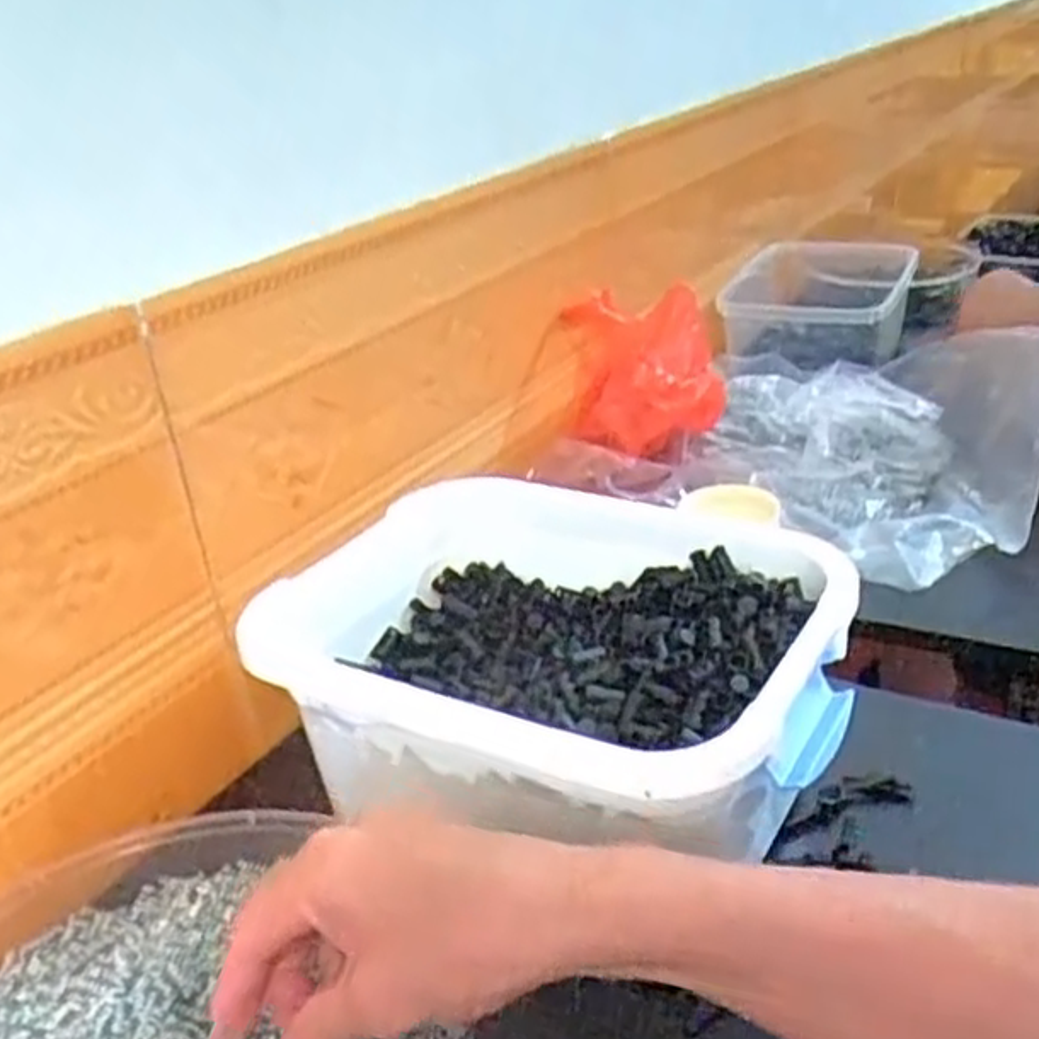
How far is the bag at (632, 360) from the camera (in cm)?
81.3
